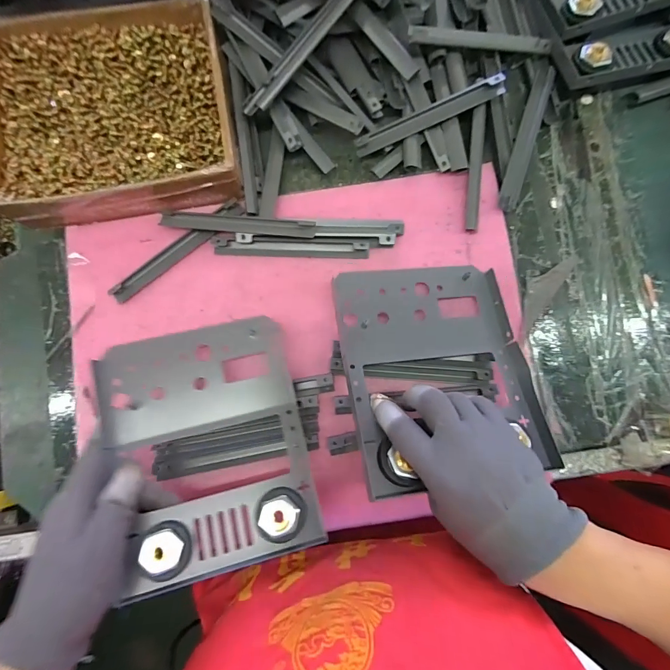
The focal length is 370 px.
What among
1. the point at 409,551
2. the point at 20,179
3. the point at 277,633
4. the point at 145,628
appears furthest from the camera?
the point at 145,628

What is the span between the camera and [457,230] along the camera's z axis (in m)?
0.363

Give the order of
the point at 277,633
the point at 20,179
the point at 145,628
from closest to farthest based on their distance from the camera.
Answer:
the point at 277,633
the point at 20,179
the point at 145,628

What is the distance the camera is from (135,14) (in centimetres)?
34.7

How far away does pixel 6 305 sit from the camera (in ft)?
1.184

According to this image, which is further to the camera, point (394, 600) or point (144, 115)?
point (144, 115)

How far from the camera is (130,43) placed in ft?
1.152

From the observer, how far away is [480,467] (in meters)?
0.240

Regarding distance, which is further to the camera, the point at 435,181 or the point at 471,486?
the point at 435,181

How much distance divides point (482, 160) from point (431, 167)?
2.03 inches

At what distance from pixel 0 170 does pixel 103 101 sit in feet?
0.357

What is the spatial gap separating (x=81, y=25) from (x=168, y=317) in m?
0.279

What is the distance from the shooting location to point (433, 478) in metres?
0.246

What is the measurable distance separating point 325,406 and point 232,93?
30.3 centimetres

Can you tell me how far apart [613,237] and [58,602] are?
1.770ft

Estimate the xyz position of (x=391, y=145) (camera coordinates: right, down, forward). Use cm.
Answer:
(5.5, -18.5, 36.4)

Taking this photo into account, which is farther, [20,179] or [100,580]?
[20,179]

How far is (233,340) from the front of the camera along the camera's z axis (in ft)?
1.070

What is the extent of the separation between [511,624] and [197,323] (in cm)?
32.8

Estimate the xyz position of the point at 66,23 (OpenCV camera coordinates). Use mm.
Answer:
(-247, -286, 343)

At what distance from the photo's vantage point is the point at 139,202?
33.8 centimetres

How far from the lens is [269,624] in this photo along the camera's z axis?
23.8cm

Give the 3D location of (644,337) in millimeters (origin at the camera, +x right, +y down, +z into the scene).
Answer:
(298, 2, 360)
